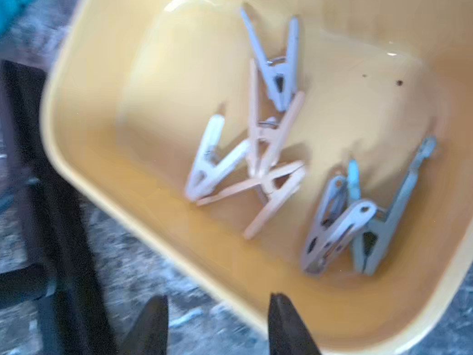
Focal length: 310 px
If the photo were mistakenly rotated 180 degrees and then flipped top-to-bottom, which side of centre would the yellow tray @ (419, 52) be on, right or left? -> Left
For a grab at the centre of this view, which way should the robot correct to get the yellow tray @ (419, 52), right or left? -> Right
